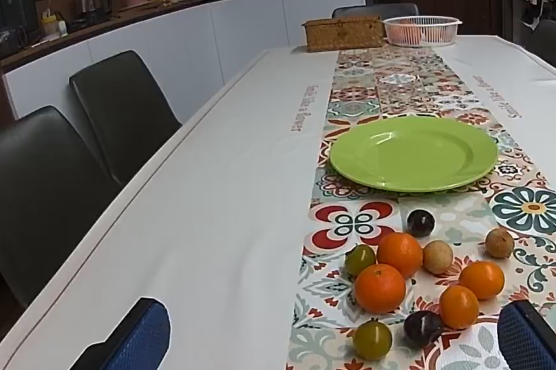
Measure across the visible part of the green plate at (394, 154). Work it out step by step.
True span ≈ 21.5 cm
Opposite edges: (330, 154), (496, 154)
Span in pixels = 496 - 330 = 166 px
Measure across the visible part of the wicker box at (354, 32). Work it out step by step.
True span ≈ 25.3 cm
Opposite edges: (306, 36), (383, 30)
Span in pixels = √((383 - 306)² + (36 - 30)²) = 77 px
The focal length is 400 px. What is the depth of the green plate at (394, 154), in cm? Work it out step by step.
Depth = focal length · true span / span in pixels = 400 · 21.5 / 166 = 51.8 cm
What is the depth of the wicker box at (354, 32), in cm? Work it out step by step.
Depth = focal length · true span / span in pixels = 400 · 25.3 / 77 = 131.4 cm
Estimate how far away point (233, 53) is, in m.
2.202
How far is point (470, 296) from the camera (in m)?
0.274
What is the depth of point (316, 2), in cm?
206.0
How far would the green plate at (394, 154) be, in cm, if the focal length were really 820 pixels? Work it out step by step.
Depth = focal length · true span / span in pixels = 820 · 21.5 / 166 = 106.2 cm
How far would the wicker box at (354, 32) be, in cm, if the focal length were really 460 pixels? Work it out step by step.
Depth = focal length · true span / span in pixels = 460 · 25.3 / 77 = 151.1 cm
